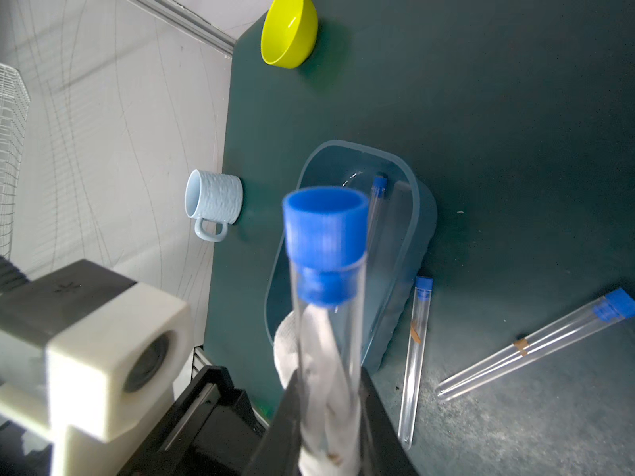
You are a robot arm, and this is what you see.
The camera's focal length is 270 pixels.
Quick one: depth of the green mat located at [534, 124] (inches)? 8.2 inches.
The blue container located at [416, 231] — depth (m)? 0.217 meters.
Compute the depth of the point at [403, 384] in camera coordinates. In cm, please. 27.2 centimeters.
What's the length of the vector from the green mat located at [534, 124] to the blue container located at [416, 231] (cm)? 12.5 centimeters.
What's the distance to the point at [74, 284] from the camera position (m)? 0.089 meters.
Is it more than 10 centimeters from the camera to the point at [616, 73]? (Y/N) Y.
